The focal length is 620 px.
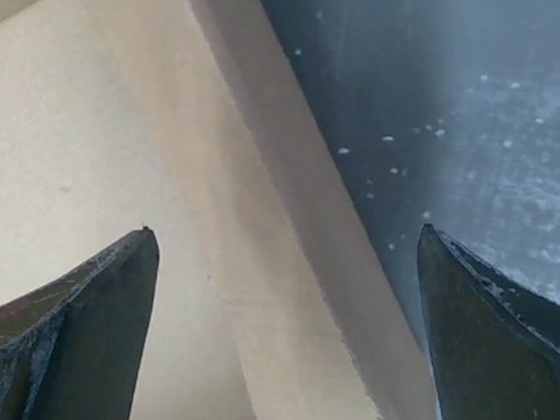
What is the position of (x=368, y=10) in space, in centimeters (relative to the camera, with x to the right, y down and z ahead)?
(3.0, -6.7, 20.3)

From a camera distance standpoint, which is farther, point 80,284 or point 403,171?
point 403,171

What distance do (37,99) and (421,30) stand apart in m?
0.14

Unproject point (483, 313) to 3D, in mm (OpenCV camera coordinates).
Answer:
(33, 17, 101)

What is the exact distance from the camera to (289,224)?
15.4 cm

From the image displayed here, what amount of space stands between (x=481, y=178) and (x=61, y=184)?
0.507ft

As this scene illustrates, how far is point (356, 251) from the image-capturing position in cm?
18.8

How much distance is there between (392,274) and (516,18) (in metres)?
0.10

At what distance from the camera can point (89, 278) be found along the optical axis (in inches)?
4.38

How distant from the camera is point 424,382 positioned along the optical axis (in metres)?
0.19

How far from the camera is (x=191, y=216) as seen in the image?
7.12 inches

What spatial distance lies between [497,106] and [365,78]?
0.148ft

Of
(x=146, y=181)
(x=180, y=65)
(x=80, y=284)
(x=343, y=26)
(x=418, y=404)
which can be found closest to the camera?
(x=80, y=284)

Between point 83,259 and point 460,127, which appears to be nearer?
point 460,127

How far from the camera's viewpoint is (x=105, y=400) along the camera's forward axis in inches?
4.49

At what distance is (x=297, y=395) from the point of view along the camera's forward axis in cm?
17.9

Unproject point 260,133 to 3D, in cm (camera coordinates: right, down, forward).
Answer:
(-0.5, -1.9, 15.2)

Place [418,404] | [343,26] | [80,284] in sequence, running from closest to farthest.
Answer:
[80,284], [418,404], [343,26]

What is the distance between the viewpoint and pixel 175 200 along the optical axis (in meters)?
0.23

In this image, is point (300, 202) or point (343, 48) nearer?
point (300, 202)

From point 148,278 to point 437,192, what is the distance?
11.1 cm

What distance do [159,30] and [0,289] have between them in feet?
0.49

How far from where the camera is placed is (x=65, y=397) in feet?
0.31
